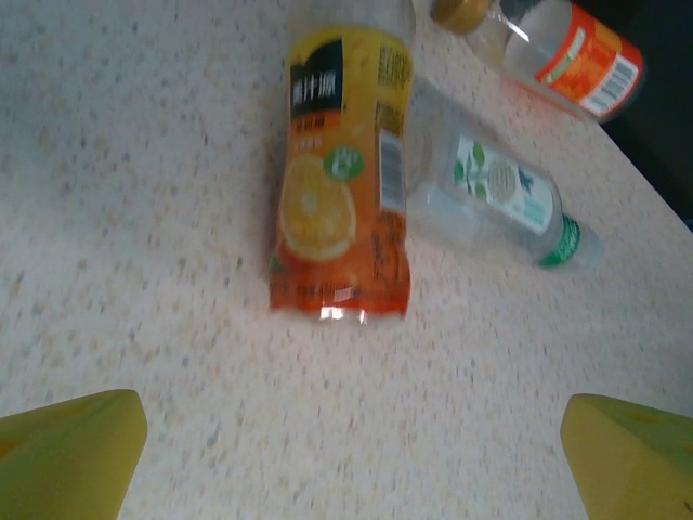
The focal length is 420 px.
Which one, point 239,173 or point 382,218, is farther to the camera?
point 239,173

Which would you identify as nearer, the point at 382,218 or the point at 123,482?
the point at 123,482

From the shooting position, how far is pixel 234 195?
0.680 feet

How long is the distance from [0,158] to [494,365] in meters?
0.292

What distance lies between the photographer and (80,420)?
7.6 centimetres

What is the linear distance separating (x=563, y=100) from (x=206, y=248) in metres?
0.272

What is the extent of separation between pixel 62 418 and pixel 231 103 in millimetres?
171

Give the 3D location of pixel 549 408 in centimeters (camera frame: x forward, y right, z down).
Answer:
(31.8, 15.4, 11.4)

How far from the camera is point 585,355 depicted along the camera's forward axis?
34.6 centimetres

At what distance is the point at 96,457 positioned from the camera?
0.260 ft

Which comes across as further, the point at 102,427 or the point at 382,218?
the point at 382,218

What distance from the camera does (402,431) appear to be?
24.8cm

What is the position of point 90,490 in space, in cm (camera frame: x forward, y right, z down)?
(7.7, -4.7, 4.3)

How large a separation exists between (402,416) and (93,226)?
190mm

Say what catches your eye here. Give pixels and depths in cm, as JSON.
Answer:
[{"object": "orange juice bottle", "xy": [341, 217], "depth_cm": 17.2}]

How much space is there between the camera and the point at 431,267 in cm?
26.8

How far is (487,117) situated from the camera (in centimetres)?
30.5

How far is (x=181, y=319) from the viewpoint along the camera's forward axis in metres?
0.191
